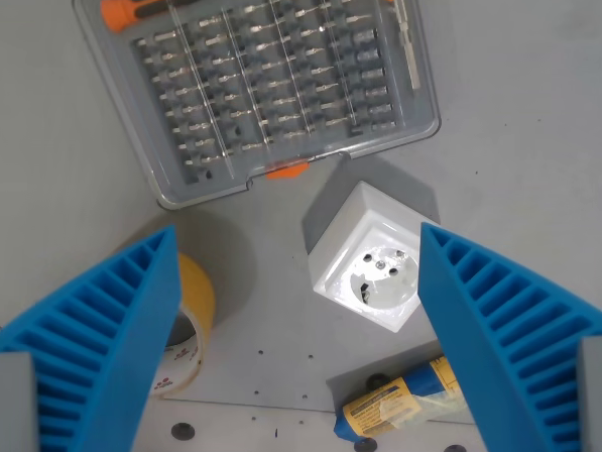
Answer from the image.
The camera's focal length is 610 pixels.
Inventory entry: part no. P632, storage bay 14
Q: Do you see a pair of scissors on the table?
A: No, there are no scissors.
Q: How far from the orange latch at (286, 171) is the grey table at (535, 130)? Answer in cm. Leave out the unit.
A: 15.1
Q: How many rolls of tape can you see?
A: There is one roll of tape.
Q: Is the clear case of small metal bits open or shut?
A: The case is shut.
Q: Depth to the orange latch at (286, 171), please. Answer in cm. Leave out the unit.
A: 35.8
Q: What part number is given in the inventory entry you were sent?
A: P632
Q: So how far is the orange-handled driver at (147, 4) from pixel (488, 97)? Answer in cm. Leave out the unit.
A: 19.7
